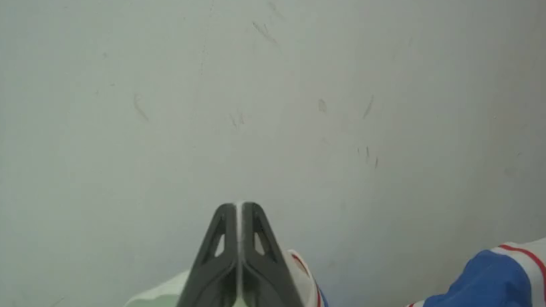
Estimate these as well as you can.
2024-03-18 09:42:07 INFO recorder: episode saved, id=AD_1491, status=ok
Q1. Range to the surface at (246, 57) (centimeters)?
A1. 33.4 centimeters.

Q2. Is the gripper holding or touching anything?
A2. Nothing is visible between its fingertips, though there is fabric in view behind it, and I can't tell if they touch.

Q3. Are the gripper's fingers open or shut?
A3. They look shut, or very nearly so.

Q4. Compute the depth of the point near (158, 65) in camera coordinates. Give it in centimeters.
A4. 30.8 centimeters.

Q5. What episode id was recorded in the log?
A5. AD_1491

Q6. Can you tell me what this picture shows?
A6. A dark gripper is in front of a pale, scuffed surface, with some white, blue and red fabric along the bottom of the view.

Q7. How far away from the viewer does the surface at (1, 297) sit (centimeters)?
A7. 31.1 centimeters.

